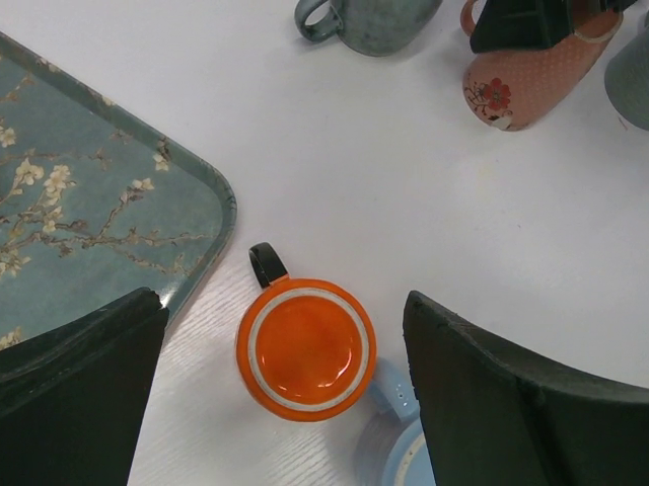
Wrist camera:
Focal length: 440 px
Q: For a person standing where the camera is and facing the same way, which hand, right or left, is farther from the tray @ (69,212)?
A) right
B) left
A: A
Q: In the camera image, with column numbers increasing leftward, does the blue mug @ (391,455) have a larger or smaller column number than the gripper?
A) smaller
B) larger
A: A
